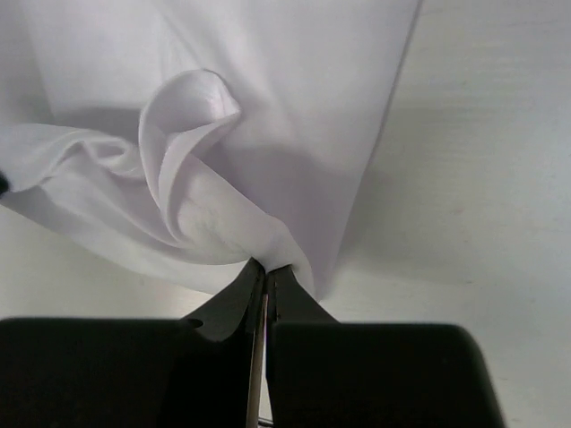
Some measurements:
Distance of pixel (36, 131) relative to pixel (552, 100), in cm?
About 23.3 cm.
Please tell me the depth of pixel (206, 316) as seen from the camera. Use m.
About 0.078 m.
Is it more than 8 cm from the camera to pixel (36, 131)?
Yes.
